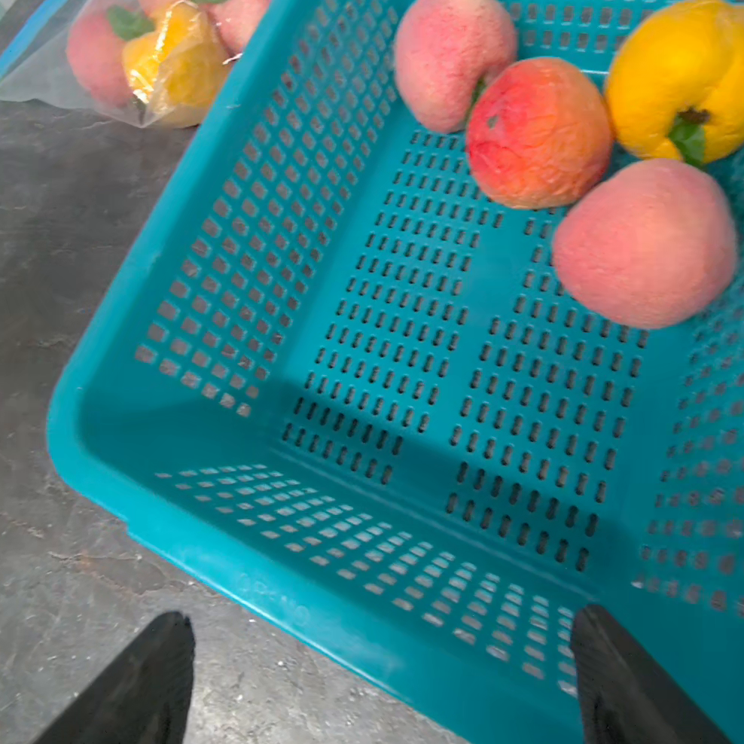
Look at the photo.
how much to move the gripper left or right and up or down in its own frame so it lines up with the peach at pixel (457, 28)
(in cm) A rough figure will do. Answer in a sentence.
Aligning the claw with the peach at pixel (457, 28) in the gripper's own frame takes 4cm right and 12cm up.
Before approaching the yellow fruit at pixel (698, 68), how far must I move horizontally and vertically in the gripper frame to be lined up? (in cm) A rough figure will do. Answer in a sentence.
To line the gripper up with the yellow fruit at pixel (698, 68) in its own frame, it should move 14cm right and 10cm up.
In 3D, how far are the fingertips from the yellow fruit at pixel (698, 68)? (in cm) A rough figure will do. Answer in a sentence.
From the fingertips, the distance to the yellow fruit at pixel (698, 68) comes to 27cm.
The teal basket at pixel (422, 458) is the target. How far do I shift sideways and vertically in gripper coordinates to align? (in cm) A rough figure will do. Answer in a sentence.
The in-plane displacement from the gripper axis to the teal basket at pixel (422, 458) amounts to 2cm right and 7cm down.
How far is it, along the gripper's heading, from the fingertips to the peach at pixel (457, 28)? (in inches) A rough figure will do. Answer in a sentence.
Counting only the direction the gripper points, the peach at pixel (457, 28) is ahead of the jaw tips by 10in.
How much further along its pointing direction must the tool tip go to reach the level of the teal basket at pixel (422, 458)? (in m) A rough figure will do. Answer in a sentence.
In the pointing direction, the distance still to close between the jaws and the teal basket at pixel (422, 458) is 0.15m.
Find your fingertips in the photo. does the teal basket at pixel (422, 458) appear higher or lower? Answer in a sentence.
In the photo, the teal basket at pixel (422, 458) appears higher than the fingertips.
